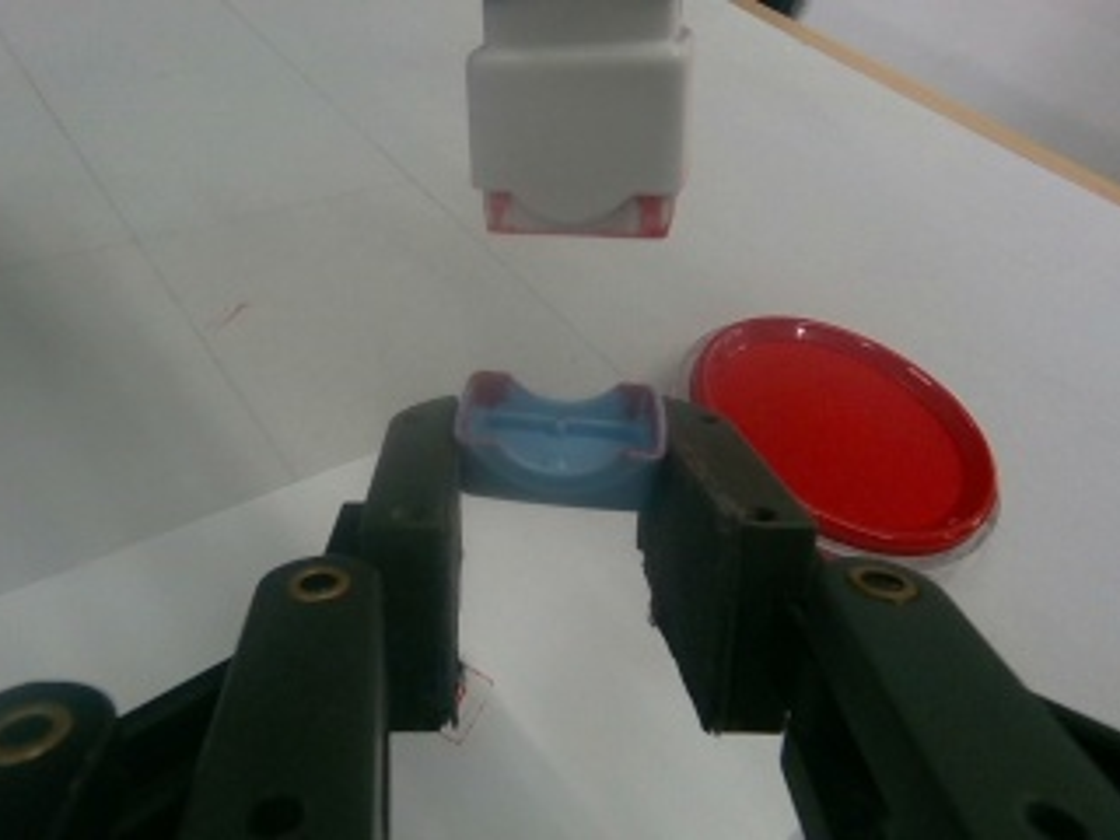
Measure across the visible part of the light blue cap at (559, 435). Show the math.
Actual size ~ 1.1 cm
Edges: (554, 501), (562, 400)
Apparent size = sqrt((562 - 554)**2 + (501 - 400)**2) = 101 px
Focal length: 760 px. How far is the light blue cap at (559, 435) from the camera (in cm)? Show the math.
Depth = focal length * actual size / apparent size = 760 * 1.1 / 101 = 8.3 cm
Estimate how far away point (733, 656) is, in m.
0.070
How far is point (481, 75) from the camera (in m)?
0.083
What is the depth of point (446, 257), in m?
0.228
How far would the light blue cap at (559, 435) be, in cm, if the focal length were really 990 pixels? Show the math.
Depth = focal length * actual size / apparent size = 990 * 1.1 / 101 = 10.8 cm
